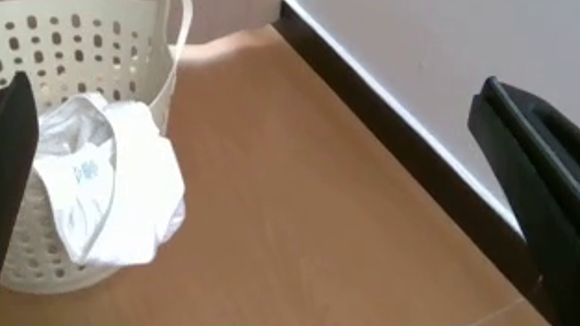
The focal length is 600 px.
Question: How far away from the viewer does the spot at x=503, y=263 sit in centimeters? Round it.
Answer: 101 cm

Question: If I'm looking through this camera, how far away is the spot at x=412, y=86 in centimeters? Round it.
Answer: 109 cm

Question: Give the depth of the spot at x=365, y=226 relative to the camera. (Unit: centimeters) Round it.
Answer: 104 cm

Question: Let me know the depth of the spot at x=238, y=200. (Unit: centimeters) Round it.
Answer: 104 cm

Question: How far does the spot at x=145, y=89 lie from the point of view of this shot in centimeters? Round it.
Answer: 93 cm

